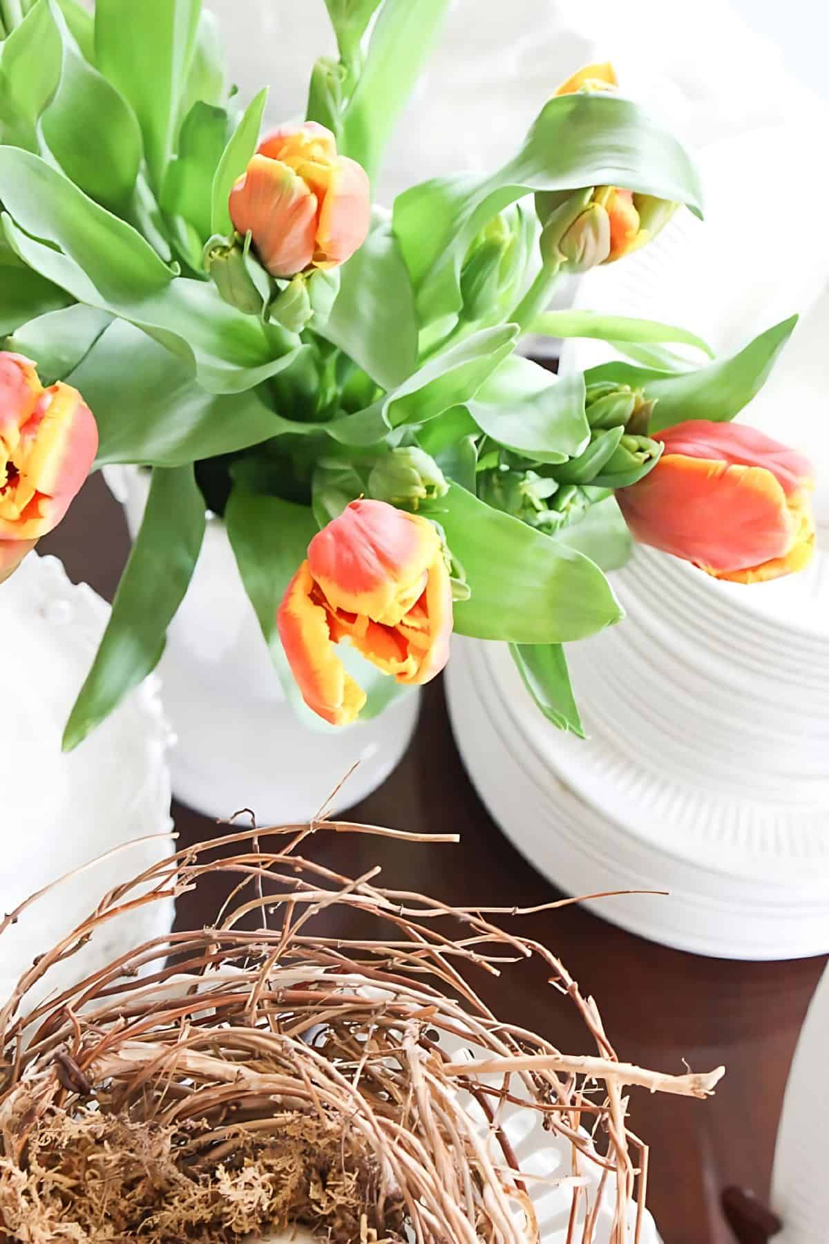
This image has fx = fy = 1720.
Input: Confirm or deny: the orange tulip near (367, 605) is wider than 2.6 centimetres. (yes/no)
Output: Yes.
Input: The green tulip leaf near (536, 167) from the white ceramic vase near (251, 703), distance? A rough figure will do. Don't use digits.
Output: Twenty-seven centimetres.
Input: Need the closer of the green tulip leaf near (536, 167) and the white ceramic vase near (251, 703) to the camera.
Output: The green tulip leaf.
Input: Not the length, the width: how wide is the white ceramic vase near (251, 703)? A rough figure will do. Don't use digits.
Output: Ten centimetres.
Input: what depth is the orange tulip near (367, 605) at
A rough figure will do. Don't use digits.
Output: Forty-four centimetres.
